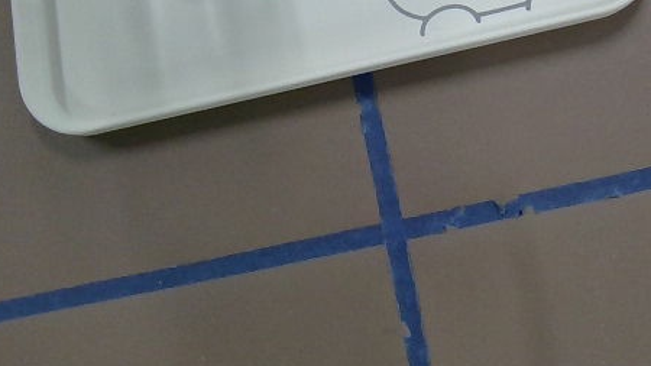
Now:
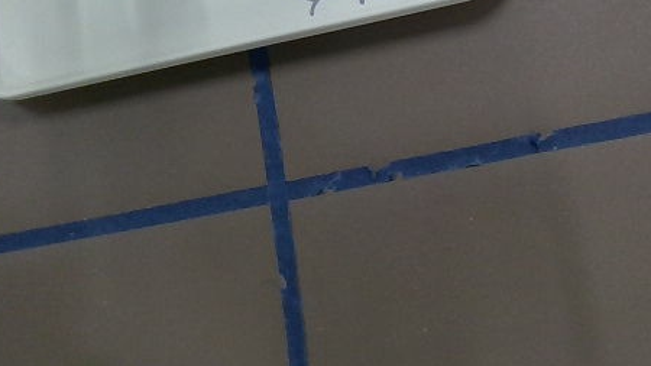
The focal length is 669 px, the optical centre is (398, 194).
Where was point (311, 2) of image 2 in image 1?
[421, 21]
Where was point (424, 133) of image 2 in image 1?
[556, 163]
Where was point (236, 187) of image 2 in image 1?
[346, 226]
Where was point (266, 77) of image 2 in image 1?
[373, 104]
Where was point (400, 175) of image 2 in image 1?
[530, 209]
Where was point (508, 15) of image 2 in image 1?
[641, 32]
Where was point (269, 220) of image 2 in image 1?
[386, 262]
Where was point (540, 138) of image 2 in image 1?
out of view
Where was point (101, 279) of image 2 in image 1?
[198, 333]
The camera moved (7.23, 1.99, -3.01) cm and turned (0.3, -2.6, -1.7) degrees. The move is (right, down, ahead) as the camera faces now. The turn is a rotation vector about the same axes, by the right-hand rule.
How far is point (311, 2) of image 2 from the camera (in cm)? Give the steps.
In image 1: (421, 21)
Lens distortion: small
Corrected for the turn = (421, 21) rotated by (-0.3, 2.6, 1.7) degrees = (456, 25)
Parallax in x = 456 − 311 = 145 px
Pixels from centre = 456 − 398 = 58 px
Depth = (focal length × move right − pixels from centre × move ahead) ÷ parallax = (669 × 7.23 − 58 × (-3.01)) ÷ 145 = (4836.87 − (-174.58)) ÷ 145 = 5011.45 ÷ 145 = 34.6 cm
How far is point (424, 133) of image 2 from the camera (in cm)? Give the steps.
In image 1: (556, 163)
Lens distortion: small
Corrected for the turn = (556, 163) rotated by (-0.3, 2.6, 1.7) degrees = (589, 171)
Parallax in x = 589 − 424 = 165 px
Pixels from centre = 589 − 398 = 191 px
Depth = (focal length × move right − pixels from centre × move ahead) ÷ parallax = (669 × 7.23 − 191 × (-3.01)) ÷ 165 = (4836.87 − (-574.91)) ÷ 165 = 5411.78 ÷ 165 = 32.8 cm
